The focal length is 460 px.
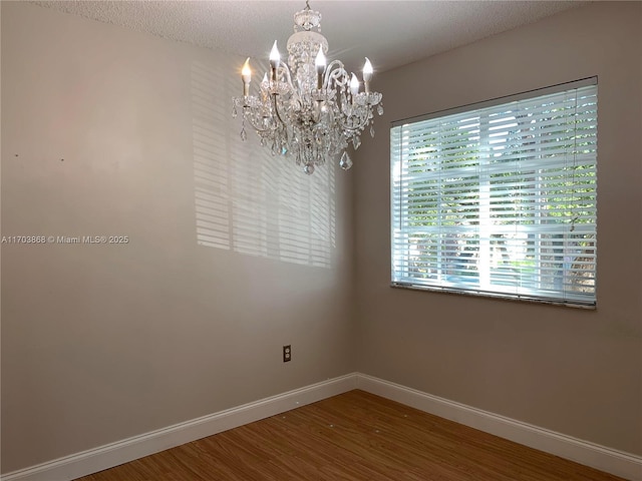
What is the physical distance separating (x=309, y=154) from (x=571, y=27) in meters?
1.74

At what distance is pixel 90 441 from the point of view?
8.41 ft

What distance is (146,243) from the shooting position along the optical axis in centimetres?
276

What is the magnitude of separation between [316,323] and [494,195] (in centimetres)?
161

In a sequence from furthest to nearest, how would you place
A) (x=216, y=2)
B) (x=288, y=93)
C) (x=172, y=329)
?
(x=172, y=329) → (x=216, y=2) → (x=288, y=93)

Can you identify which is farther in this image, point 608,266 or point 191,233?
point 191,233

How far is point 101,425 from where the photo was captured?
2605mm

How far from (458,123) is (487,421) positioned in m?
1.96

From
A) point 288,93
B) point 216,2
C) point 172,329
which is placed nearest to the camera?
point 288,93

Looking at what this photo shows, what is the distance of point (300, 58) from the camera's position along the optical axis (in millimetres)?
1957

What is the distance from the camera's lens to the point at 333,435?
9.78 feet

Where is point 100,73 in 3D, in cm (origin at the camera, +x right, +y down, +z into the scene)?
(-123, -93, 258)

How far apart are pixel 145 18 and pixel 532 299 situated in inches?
108

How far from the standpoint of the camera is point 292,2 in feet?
7.82

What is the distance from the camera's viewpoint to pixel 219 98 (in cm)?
304

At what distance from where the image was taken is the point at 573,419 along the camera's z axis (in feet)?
8.58

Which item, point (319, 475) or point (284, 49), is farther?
point (284, 49)

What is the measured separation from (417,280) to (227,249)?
1.39 metres

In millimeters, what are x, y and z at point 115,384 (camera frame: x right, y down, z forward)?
(-1181, 829, 2658)

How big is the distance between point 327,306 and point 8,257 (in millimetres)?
2158

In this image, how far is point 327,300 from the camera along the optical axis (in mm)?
3674

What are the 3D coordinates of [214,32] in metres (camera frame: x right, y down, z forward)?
(-0.64, -1.24, 2.75)
